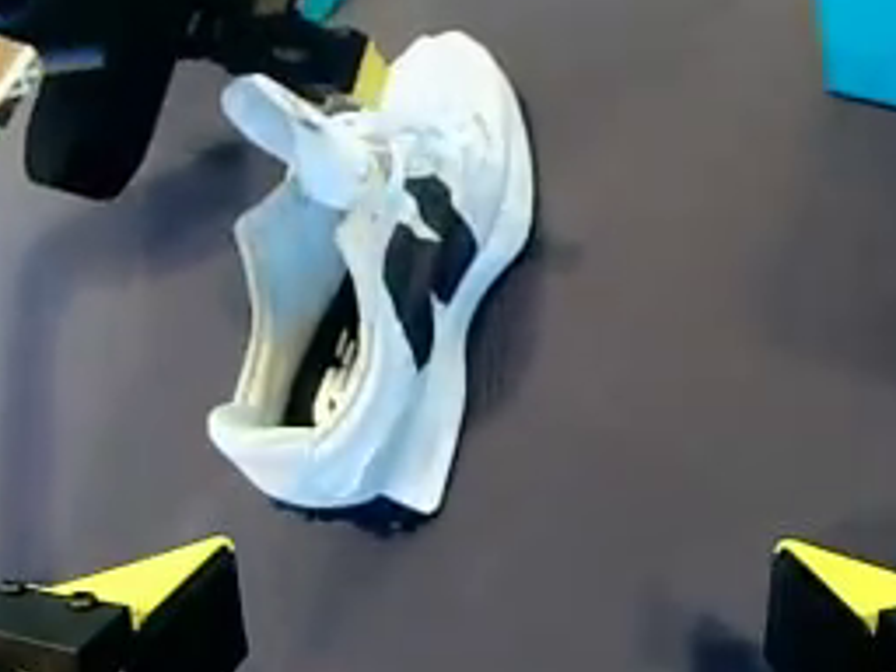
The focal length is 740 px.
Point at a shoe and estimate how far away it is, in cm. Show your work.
Location: (400, 211)
Opposite edges: (247, 268), (496, 281)
Span in the image = sqrt((496 - 247)^2 + (281 - 268)^2) = 249 px
True span ≈ 13.3 cm
Depth = focal length * true span / span in the image = 740 * 13.3 / 249 = 39.5 cm
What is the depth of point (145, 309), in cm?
54.9
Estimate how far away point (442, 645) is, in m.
0.35
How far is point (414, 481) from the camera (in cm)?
37.1
